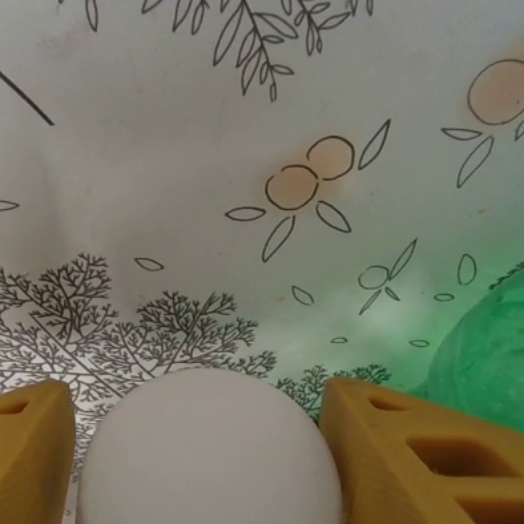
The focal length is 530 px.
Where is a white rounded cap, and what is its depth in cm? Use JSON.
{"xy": [206, 451], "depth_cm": 7.6}
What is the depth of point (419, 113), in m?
0.084
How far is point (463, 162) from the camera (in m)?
0.092
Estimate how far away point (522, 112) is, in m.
0.087
